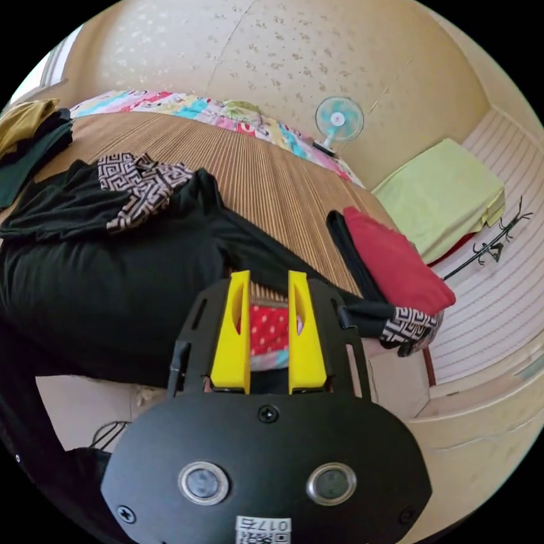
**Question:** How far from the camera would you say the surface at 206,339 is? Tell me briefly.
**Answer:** Depth: 7.1 centimeters.

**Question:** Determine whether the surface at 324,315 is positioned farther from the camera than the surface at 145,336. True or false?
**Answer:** False

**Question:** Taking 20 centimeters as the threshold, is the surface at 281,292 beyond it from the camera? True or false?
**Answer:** True

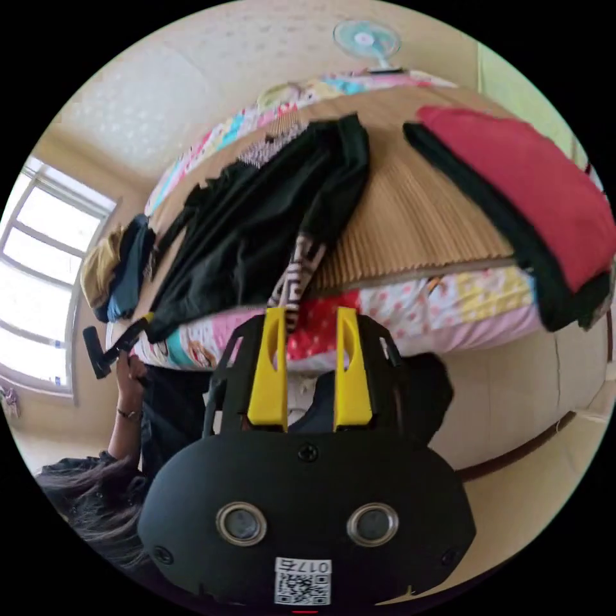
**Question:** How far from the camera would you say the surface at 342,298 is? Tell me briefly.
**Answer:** Depth: 21.4 centimeters.

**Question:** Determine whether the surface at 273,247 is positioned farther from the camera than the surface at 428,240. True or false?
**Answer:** True

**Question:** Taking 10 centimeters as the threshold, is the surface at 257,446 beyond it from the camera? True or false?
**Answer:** False

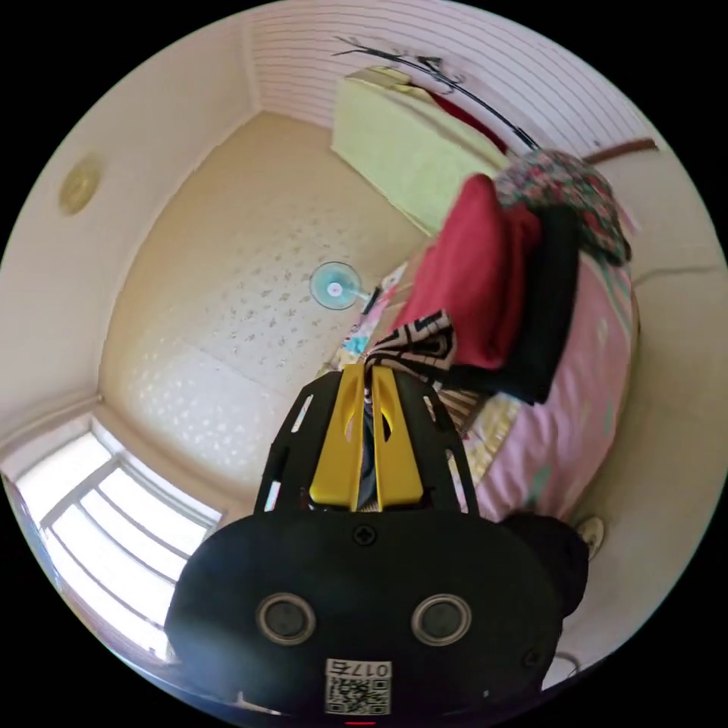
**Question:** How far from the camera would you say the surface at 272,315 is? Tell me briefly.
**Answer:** Depth: 165.7 centimeters.

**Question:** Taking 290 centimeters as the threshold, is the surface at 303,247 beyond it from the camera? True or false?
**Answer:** False

